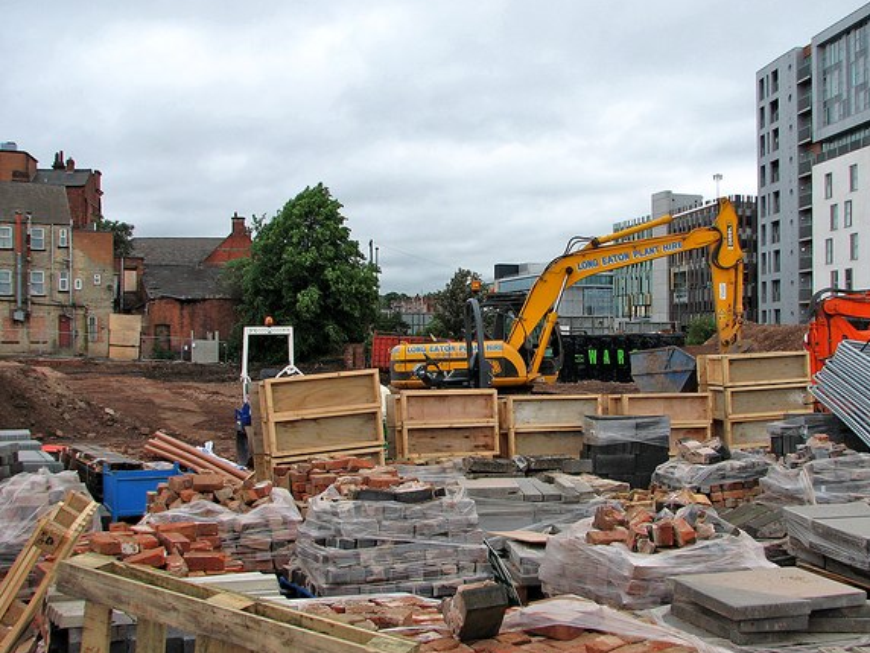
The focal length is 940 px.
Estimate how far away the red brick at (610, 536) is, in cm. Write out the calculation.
Edge pixels: (585, 537), (629, 535)
Physical size ≈ 30.9 cm
Apparent size = sqrt((629 - 585)^2 + (537 - 535)^2) = 44 px
Depth = focal length * physical size / apparent size = 940 * 30.9 / 44 = 660.1 cm
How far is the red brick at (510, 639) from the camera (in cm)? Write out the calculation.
Edge pixels: (494, 638), (530, 638)
Physical size ≈ 20.7 cm
Apparent size = 530 - 494 = 36 px
Depth = focal length * physical size / apparent size = 940 * 20.7 / 36 = 540.5 cm
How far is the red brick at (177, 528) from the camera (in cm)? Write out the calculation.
Edge pixels: (155, 527), (196, 531)
Physical size ≈ 33.8 cm
Apparent size = sqrt((196 - 155)^2 + (531 - 527)^2) = 41 px
Depth = focal length * physical size / apparent size = 940 * 33.8 / 41 = 774.9 cm
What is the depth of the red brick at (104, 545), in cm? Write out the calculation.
Edge pixels: (88, 544), (121, 544)
Physical size ≈ 22.9 cm
Apparent size = 121 - 88 = 33 px
Depth = focal length * physical size / apparent size = 940 * 22.9 / 33 = 652.3 cm
